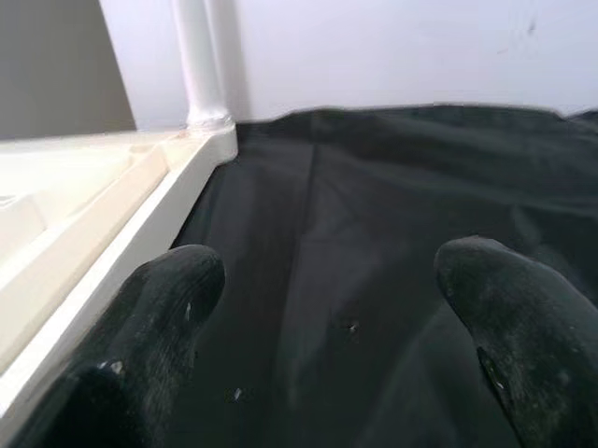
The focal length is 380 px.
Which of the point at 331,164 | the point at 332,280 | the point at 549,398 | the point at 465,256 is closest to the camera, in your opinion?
the point at 549,398

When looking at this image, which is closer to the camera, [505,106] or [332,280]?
[332,280]

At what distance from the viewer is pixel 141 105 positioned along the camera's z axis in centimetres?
53.5

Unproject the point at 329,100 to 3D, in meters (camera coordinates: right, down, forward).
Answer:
(0.039, -0.154, 0.488)

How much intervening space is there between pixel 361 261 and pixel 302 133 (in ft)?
0.940

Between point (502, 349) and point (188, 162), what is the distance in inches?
13.77

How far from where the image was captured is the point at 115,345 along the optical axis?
61mm

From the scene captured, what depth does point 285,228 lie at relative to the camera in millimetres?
326

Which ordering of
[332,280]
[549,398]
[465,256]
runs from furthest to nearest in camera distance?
[332,280]
[465,256]
[549,398]

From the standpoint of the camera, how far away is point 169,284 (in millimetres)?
76

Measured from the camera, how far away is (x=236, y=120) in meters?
0.520

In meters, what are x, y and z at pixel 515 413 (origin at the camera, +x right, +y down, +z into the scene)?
(0.040, 0.036, 0.069)

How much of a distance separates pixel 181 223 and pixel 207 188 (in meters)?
0.083

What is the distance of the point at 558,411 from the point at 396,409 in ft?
0.385

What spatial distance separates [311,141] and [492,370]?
450 mm

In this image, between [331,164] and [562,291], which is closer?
[562,291]

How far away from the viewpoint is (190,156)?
400 millimetres

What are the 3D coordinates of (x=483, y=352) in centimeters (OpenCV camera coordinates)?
(3.9, 2.9, 8.0)

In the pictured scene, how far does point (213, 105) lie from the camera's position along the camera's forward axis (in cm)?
46.8

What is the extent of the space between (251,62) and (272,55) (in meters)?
0.028

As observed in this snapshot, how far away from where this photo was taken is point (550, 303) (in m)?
0.068

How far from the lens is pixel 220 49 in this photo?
48.5 cm
